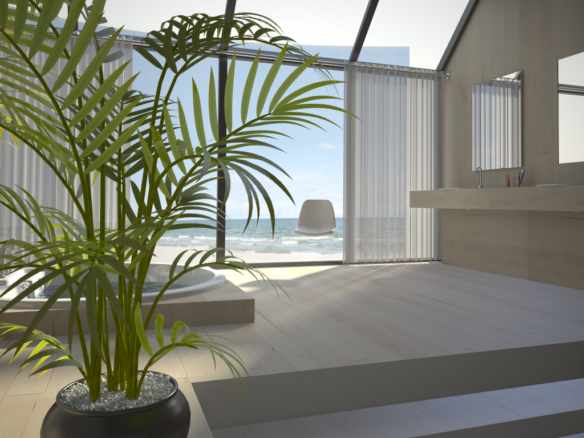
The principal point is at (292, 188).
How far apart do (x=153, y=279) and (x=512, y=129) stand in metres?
3.42

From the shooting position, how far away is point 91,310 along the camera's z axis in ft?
2.36

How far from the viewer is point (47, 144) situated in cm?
100

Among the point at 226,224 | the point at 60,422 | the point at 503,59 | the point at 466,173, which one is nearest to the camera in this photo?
the point at 60,422

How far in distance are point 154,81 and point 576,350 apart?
1395cm

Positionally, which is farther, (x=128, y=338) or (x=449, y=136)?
(x=449, y=136)

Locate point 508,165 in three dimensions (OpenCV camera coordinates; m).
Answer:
(2.00, -0.22, 4.67)

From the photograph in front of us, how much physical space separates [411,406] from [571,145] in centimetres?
297

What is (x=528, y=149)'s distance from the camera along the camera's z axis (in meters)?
4.48

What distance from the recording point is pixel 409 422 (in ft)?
6.13

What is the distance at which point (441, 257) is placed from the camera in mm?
5422

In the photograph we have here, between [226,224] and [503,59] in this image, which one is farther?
[226,224]

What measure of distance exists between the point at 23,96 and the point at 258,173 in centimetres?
1122

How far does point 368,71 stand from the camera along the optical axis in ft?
17.4

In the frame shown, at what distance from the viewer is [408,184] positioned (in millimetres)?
5401

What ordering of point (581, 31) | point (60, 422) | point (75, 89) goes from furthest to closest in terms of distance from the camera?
point (581, 31)
point (60, 422)
point (75, 89)

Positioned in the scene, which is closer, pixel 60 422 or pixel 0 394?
pixel 60 422

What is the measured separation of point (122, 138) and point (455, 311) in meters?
2.56

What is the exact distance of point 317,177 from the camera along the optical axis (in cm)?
1555

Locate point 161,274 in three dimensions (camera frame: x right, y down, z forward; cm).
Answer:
(-100, 66, 388)

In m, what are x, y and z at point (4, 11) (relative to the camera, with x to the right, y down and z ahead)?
(-0.44, -0.27, 0.78)

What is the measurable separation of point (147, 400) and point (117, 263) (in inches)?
16.4

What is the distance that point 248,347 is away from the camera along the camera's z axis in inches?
87.2
